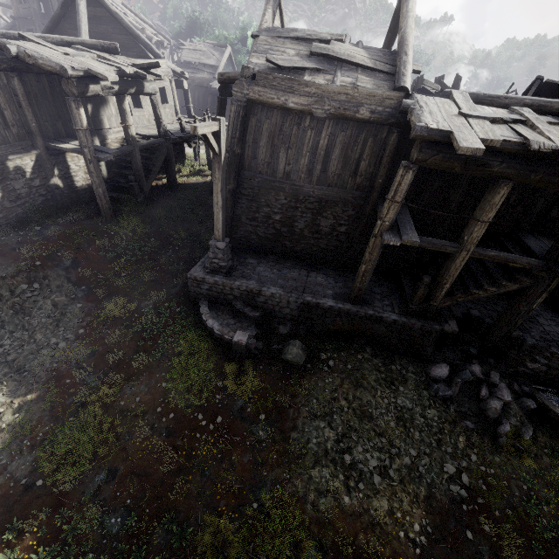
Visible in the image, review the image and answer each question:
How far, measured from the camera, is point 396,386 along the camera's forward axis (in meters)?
8.62

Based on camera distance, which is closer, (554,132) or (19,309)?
(554,132)

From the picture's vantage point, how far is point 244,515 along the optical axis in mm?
6180

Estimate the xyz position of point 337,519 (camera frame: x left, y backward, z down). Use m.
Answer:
(-1.31, -6.30, 5.40)

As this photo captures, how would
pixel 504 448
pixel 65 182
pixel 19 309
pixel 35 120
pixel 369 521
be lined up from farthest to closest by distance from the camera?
pixel 65 182, pixel 35 120, pixel 19 309, pixel 504 448, pixel 369 521

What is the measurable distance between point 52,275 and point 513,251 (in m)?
15.0

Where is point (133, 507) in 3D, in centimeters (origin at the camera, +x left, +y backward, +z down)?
(318, -608, 495)

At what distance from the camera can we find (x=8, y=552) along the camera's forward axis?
5.32 meters

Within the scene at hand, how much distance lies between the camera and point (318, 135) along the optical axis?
347 inches

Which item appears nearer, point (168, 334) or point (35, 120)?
point (168, 334)

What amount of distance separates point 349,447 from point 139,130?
16.8 metres

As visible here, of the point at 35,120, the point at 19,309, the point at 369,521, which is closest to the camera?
the point at 369,521

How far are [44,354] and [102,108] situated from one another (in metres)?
11.1

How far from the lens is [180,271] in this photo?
36.8 ft

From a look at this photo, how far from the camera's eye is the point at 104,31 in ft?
52.4

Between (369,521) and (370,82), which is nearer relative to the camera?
(369,521)

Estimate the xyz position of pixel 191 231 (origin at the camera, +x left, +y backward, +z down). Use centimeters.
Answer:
(415, -1321, -229)

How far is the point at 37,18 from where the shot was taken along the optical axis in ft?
87.7

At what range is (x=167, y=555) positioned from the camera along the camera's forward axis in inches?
218

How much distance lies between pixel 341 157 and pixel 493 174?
4195mm

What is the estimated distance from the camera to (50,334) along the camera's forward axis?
8742 millimetres

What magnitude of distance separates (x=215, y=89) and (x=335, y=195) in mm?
23277

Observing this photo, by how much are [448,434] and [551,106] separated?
9.46 metres
